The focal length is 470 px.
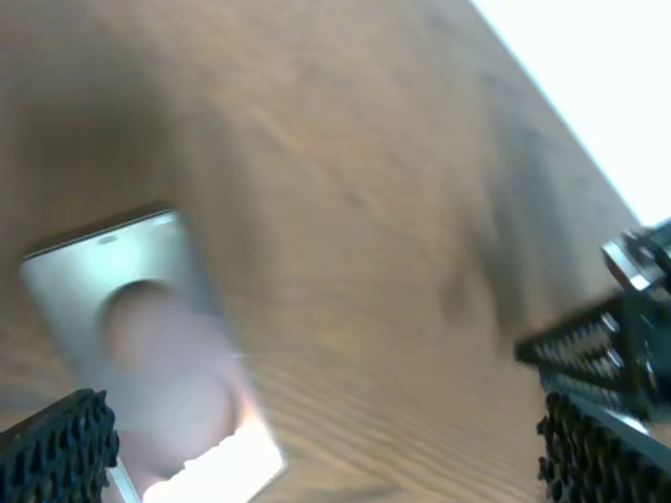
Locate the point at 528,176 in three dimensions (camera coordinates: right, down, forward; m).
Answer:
(0.236, -0.091, 0.567)

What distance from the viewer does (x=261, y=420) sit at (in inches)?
10.70

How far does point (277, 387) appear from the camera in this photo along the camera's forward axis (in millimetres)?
285

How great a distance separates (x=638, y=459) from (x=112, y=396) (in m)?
0.220

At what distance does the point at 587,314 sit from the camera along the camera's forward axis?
296mm

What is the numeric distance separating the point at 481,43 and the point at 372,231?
0.324 metres

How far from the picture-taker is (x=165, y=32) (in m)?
0.274

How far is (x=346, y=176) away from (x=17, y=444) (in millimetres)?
304

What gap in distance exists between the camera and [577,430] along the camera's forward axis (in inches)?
3.27

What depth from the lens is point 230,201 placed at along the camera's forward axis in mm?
285

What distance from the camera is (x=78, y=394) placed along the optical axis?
87 mm

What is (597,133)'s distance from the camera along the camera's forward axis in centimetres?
70.6

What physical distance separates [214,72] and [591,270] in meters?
0.587

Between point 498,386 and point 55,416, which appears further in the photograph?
point 498,386

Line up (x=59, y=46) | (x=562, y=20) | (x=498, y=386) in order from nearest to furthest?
(x=59, y=46), (x=498, y=386), (x=562, y=20)

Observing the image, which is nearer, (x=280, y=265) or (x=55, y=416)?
(x=55, y=416)

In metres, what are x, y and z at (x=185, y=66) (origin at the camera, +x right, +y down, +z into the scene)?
(-0.090, -0.111, 0.279)

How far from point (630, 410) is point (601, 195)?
55.6 centimetres

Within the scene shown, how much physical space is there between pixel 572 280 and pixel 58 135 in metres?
0.592

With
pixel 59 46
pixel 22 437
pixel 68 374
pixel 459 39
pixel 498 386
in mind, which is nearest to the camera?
pixel 22 437

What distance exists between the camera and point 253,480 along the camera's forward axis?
0.862 ft

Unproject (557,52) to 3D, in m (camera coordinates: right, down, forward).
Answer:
(0.288, -0.260, 0.601)

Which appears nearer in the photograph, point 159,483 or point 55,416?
point 55,416
